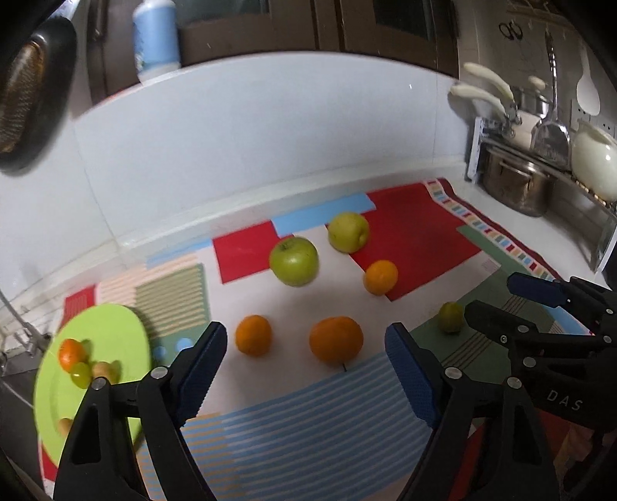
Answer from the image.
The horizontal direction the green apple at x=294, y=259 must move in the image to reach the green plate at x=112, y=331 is left.
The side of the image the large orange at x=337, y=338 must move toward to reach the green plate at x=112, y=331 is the left.
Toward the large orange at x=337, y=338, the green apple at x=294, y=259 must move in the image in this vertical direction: down.
